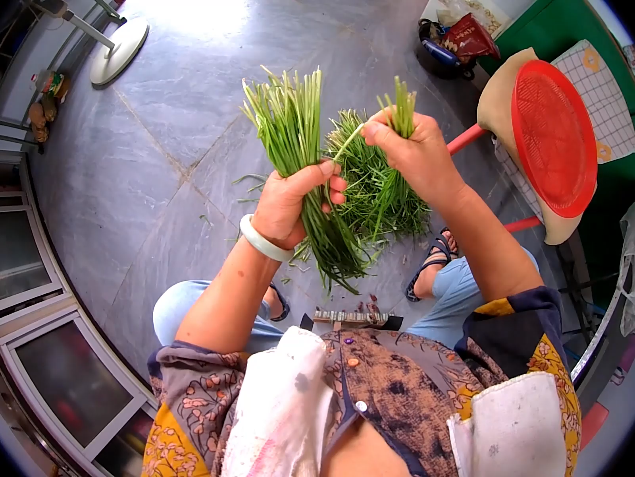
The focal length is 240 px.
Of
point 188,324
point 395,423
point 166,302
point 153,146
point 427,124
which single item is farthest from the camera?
point 153,146

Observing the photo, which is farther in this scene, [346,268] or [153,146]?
[153,146]

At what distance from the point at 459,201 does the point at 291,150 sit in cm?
18.6

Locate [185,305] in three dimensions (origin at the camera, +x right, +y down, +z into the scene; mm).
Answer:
(-185, 97, 300)

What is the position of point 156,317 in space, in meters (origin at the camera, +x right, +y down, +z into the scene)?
(-0.237, 0.120, 0.291)

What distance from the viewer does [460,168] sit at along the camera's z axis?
2.158 ft

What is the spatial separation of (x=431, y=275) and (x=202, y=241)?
706 millimetres

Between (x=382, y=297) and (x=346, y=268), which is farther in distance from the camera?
(x=382, y=297)

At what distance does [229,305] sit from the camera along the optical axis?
0.848ft

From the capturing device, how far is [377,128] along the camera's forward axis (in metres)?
0.228

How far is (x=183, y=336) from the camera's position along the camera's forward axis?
0.244m

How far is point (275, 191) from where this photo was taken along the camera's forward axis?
0.834ft

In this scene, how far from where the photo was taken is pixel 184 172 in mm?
712

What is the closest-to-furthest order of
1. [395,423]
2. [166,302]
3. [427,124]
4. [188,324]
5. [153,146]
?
1. [395,423]
2. [427,124]
3. [188,324]
4. [166,302]
5. [153,146]

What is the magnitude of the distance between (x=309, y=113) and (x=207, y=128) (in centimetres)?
62.6

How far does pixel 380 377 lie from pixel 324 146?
0.636 metres

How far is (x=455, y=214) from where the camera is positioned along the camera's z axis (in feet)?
0.760

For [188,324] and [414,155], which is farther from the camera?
[188,324]

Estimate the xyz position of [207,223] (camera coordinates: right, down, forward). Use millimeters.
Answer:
(-352, -48, 730)

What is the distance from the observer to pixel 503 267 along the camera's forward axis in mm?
222

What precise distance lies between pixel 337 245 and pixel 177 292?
24.3cm

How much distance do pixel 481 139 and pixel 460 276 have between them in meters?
0.638

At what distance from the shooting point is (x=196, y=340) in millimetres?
241
